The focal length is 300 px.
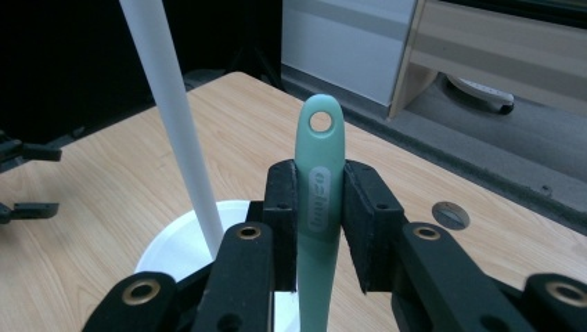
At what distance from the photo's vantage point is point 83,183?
45.1 centimetres

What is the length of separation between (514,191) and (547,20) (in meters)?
0.79

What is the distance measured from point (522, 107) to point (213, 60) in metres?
1.82

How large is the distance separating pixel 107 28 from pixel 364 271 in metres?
1.55

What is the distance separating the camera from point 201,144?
518 millimetres

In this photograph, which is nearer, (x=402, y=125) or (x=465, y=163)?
(x=465, y=163)

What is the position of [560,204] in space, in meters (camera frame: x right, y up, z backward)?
(1.079, -0.155, -1.207)

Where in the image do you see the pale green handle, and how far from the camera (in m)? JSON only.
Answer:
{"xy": [319, 187], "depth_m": 0.101}

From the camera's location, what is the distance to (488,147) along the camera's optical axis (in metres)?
1.46

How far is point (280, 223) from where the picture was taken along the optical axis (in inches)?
2.96

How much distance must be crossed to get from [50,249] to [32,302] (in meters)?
0.07

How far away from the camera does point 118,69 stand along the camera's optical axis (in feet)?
4.54

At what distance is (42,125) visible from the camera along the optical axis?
124.1cm

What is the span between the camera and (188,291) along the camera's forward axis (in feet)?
0.21

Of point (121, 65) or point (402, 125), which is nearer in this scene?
point (121, 65)

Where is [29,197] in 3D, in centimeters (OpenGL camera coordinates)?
(-37.9, -4.5, -43.0)

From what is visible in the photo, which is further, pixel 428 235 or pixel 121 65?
pixel 121 65

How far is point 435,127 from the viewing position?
5.164ft
